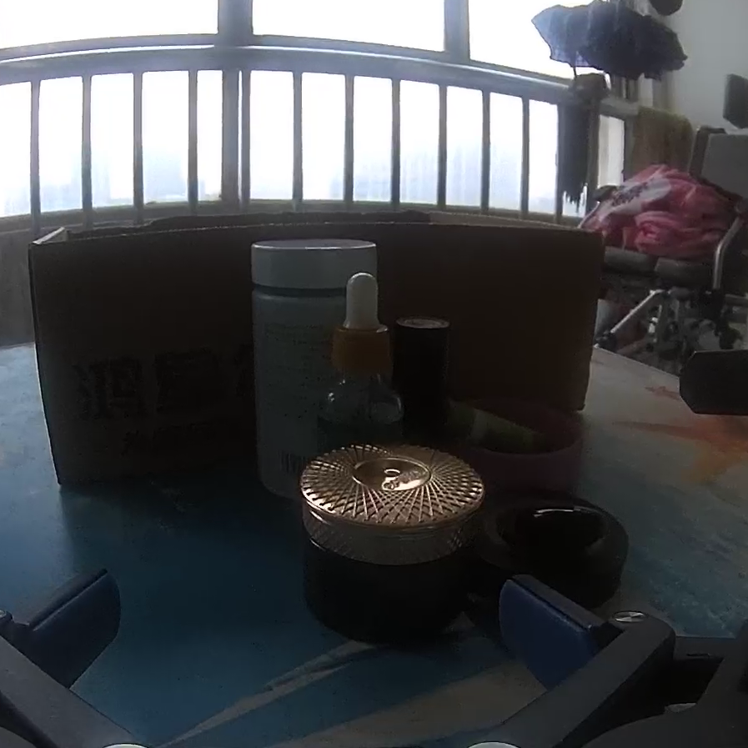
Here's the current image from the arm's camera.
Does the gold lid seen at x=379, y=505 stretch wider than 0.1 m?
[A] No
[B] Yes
A
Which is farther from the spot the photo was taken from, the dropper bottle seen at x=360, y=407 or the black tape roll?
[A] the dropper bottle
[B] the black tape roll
A
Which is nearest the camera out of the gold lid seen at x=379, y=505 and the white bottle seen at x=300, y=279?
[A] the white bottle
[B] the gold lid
B
